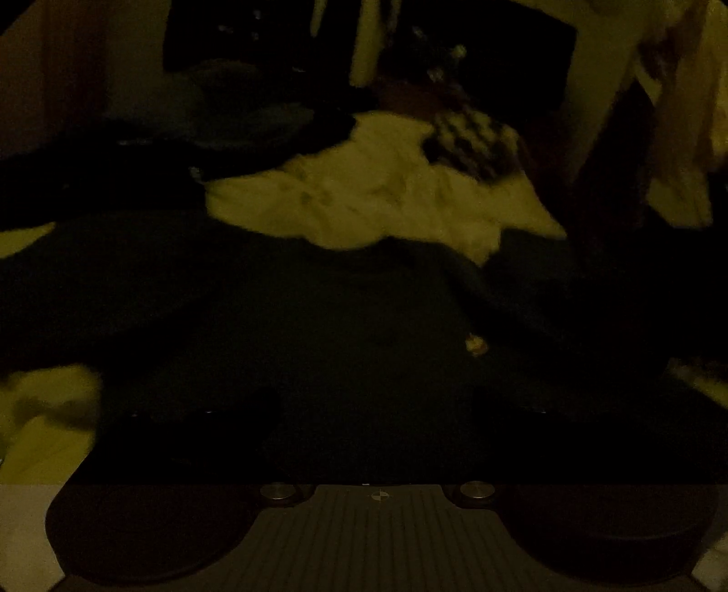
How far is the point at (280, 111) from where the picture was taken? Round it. It's roughly 0.61 metres from the lens.
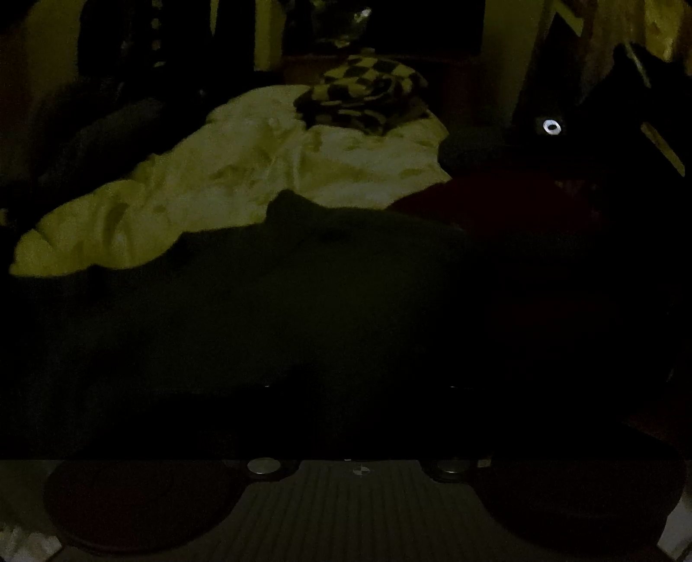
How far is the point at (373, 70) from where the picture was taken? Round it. It's roughly 0.57 metres from the lens.
